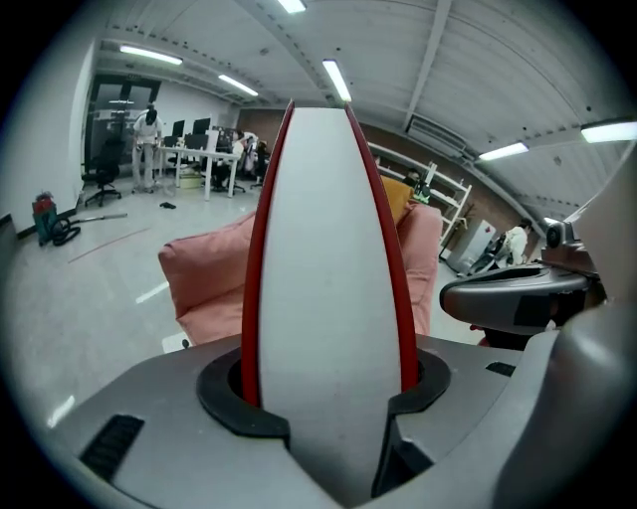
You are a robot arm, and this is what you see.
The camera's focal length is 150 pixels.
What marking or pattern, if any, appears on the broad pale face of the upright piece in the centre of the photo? Plain, with no obvious pattern
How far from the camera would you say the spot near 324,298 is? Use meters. 0.075 m
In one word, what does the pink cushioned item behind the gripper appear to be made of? Fabric
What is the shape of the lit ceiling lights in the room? The lit ceiling lights are long, narrow rectangles.
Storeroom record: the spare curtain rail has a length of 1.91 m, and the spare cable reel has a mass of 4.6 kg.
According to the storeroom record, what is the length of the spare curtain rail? 1.91 m
